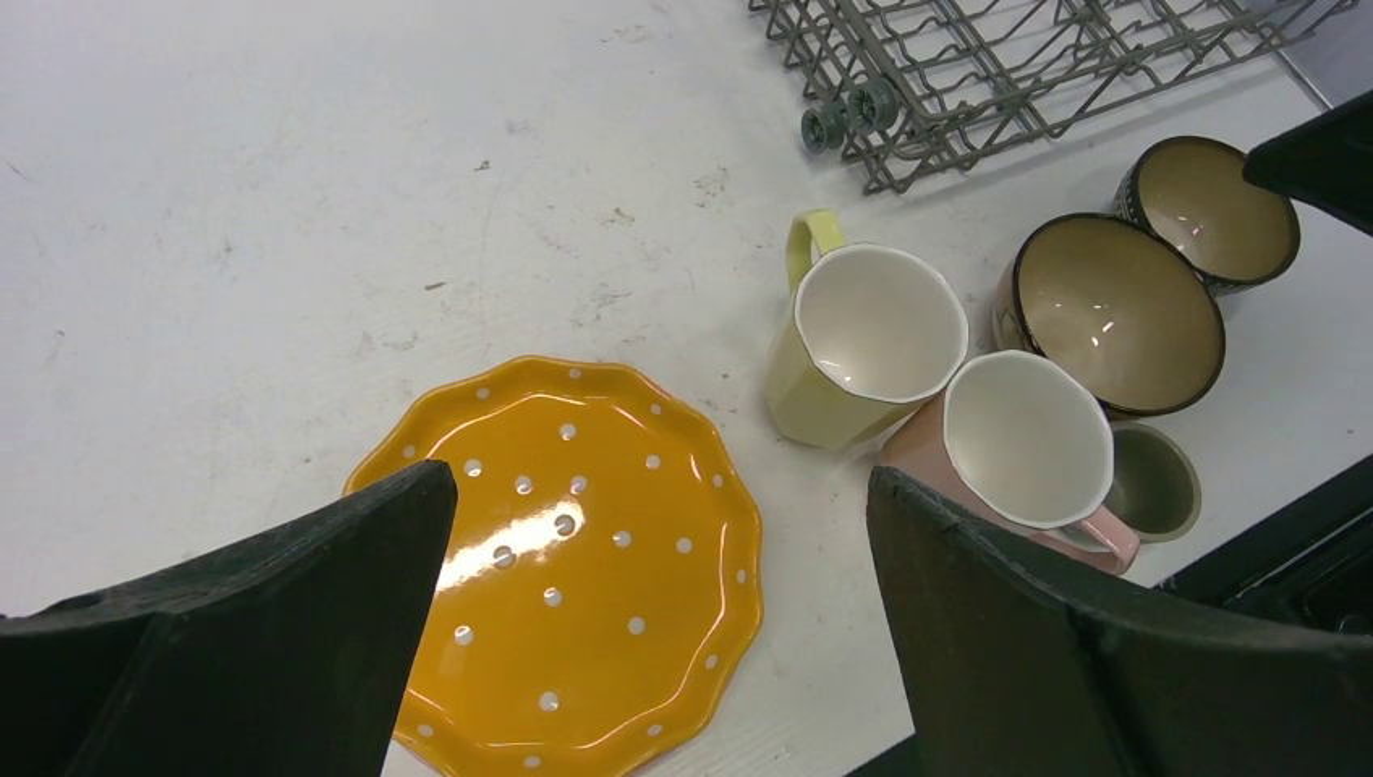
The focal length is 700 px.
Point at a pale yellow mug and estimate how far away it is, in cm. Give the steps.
Position in the image: (870, 348)
Endpoints: (784, 322), (966, 352)
Apparent size = sqrt((966 - 784)^2 + (352 - 322)^2) = 184 px
Physical size: about 8.6 cm
Distance from the camera = focal length * physical size / apparent size = 700 * 8.6 / 184 = 32.7 cm
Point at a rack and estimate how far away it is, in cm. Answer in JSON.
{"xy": [946, 80], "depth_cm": 53.2}
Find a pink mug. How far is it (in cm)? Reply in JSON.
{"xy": [1003, 444], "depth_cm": 34.4}
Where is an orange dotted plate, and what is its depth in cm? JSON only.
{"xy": [598, 607], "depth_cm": 32.7}
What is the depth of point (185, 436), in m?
0.377
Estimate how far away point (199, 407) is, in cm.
38.3
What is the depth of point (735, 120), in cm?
49.6
